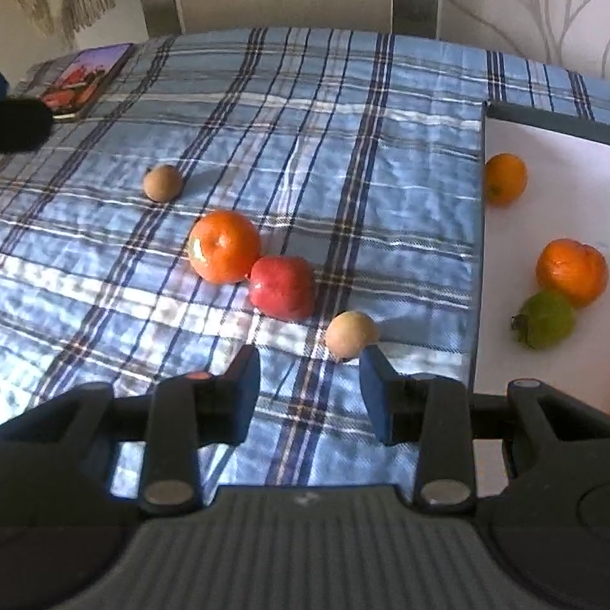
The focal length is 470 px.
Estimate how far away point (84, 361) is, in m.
0.22
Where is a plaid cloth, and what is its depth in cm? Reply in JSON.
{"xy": [37, 276], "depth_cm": 26.5}
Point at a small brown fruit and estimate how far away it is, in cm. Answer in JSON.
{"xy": [165, 181], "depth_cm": 29.8}
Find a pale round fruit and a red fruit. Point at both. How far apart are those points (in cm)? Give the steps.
Pale round fruit: pixel (352, 331), depth ≈ 21.1 cm
Red fruit: pixel (281, 284), depth ≈ 21.9 cm
Difference across the image ≈ 3.8 cm
Depth difference = 21.9 - 21.1 = 0.8 cm
Straight-line distance = √(difference across the image² + depth difference²) = √(3.8² + 0.8²) = 3.9 cm
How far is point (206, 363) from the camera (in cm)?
22.1
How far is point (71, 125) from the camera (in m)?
0.40
